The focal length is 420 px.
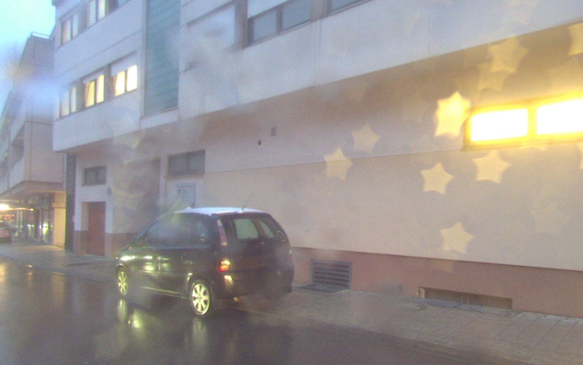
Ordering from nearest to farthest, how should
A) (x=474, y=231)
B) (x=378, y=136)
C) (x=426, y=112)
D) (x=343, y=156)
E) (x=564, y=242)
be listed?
(x=564, y=242)
(x=474, y=231)
(x=426, y=112)
(x=378, y=136)
(x=343, y=156)

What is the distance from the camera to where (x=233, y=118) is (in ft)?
37.0

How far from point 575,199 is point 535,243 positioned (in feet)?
2.69

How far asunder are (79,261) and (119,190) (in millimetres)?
3052

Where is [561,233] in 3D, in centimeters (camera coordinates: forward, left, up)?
(583, -394, -72)

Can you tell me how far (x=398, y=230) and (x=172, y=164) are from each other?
8.48 meters

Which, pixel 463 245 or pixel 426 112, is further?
pixel 426 112

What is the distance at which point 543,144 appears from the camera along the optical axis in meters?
6.07

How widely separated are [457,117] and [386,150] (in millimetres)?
1473

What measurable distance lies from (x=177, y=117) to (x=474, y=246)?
838 centimetres

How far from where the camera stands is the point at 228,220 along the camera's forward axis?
6.45 meters

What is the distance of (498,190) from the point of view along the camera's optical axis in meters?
6.48

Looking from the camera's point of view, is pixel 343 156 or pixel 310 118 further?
pixel 310 118

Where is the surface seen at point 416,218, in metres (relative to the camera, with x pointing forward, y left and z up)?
(7.44, -2.27, -0.63)

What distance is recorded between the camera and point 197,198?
488 inches

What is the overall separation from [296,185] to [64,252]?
17.1 m

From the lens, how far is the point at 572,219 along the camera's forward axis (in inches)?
226

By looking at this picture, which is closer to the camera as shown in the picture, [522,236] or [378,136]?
[522,236]

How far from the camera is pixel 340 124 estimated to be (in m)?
8.80

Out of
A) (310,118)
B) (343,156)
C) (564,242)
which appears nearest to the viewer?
(564,242)

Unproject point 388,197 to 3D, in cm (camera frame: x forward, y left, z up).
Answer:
(786, -186, -28)

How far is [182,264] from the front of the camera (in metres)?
6.71

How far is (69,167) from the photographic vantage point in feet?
73.6
